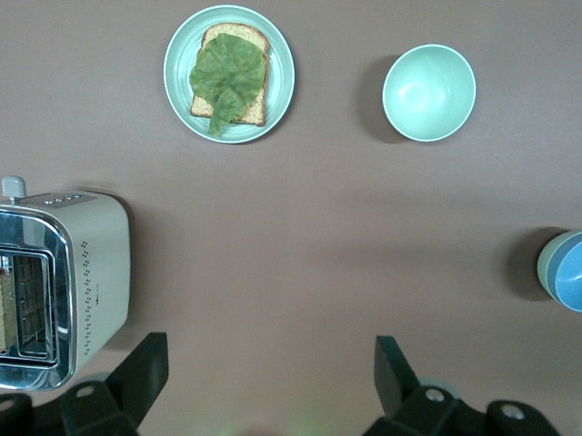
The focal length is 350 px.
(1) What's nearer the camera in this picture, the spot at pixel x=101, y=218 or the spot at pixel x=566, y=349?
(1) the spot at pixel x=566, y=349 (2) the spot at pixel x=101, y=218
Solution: 2
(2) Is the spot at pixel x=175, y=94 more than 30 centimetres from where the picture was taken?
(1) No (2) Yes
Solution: 2
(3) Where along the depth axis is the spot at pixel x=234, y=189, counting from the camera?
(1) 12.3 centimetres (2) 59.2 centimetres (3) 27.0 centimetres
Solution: 2
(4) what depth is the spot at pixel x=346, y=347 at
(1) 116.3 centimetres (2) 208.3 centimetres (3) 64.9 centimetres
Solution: 3
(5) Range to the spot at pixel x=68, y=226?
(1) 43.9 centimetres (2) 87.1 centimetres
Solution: 1
